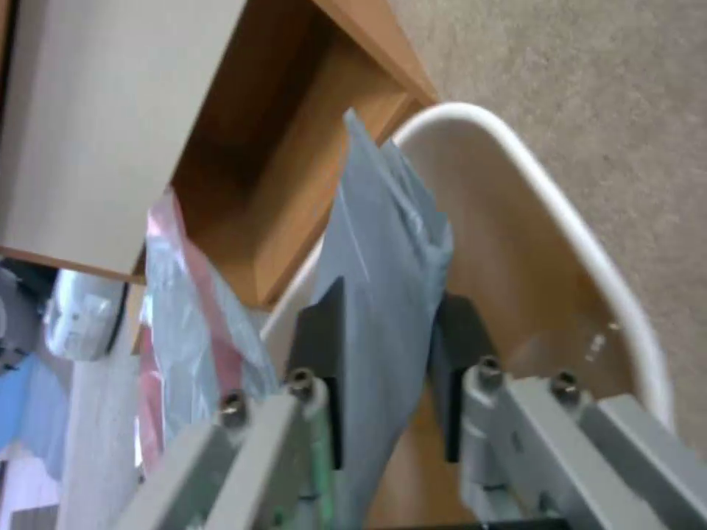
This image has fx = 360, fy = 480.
(1) Roughly how much farther back than the point at column 568, row 86 is the point at column 293, row 247?
A. 102 mm B. 205 mm C. 411 mm
Solution: B
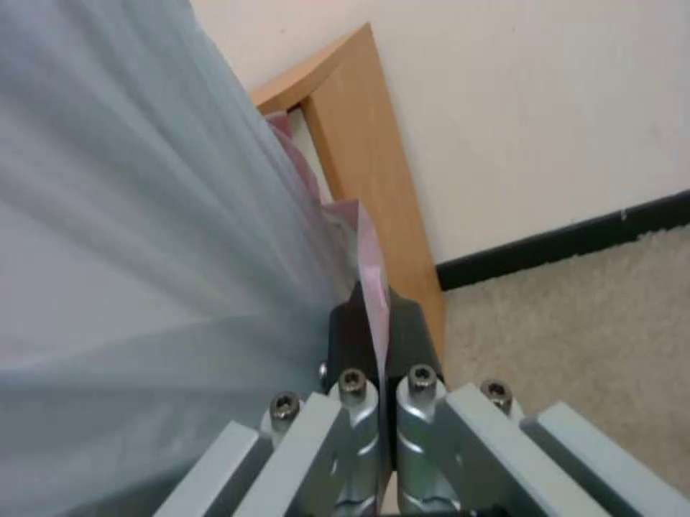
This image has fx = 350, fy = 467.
(2) Roughly how much farther back than the point at column 359, row 35 is the point at column 387, row 42?
A. 346 mm B. 183 mm C. 657 mm D. 96 mm
Solution: D
